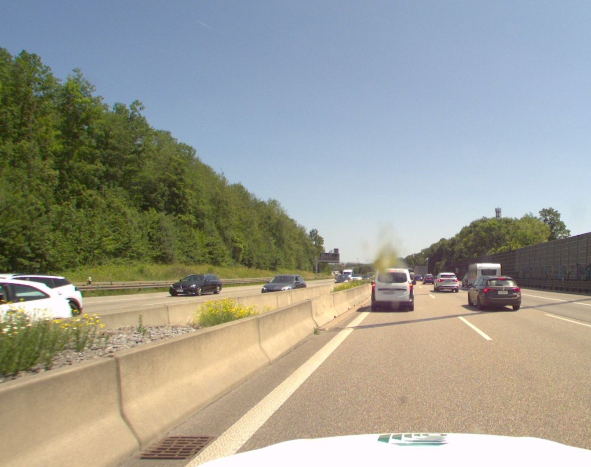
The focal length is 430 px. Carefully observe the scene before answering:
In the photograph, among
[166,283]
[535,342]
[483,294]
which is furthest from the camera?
[166,283]

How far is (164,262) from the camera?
55.1m

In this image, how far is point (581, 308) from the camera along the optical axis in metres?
15.9

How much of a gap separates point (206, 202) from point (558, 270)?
5199 cm

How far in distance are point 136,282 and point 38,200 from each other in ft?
35.9

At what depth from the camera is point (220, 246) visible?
238 feet

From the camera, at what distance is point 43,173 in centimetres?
4278

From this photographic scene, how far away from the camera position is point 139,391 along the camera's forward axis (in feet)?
14.5

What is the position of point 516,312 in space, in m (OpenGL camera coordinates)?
(8.70, -3.03, -15.12)

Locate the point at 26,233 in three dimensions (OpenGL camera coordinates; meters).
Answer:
(-18.13, -0.25, -36.49)

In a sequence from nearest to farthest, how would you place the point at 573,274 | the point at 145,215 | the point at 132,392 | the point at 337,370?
the point at 132,392 → the point at 337,370 → the point at 573,274 → the point at 145,215

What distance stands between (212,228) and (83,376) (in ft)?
230

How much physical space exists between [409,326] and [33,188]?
36423mm

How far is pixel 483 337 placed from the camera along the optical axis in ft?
29.8

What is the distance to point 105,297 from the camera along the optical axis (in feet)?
35.6

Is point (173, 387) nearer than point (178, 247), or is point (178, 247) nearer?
point (173, 387)

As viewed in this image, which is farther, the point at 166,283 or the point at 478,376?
the point at 166,283

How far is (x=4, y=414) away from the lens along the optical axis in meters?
3.14

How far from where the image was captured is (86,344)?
19.2 feet

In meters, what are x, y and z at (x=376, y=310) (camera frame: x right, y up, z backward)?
(3.53, -3.24, -17.80)

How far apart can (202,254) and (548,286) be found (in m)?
46.8

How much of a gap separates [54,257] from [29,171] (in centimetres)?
869

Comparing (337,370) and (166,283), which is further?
(166,283)
